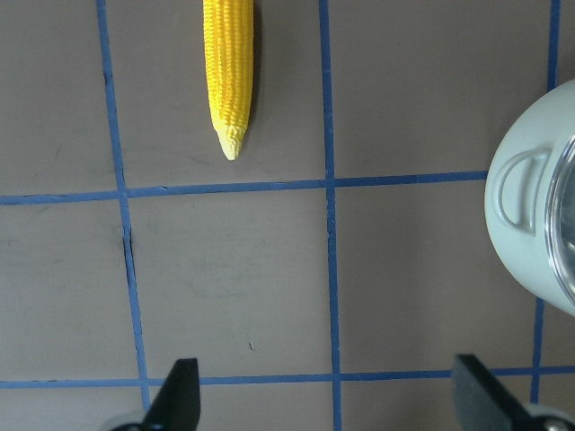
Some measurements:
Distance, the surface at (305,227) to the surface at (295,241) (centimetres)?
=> 2.0 centimeters
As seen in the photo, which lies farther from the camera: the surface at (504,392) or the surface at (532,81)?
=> the surface at (532,81)
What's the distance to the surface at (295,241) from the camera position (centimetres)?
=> 48.0 centimeters
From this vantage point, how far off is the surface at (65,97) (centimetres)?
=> 46.4 centimeters
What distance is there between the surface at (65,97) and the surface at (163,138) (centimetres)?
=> 11.9 centimeters
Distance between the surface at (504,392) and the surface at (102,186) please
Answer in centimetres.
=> 46.3 centimeters
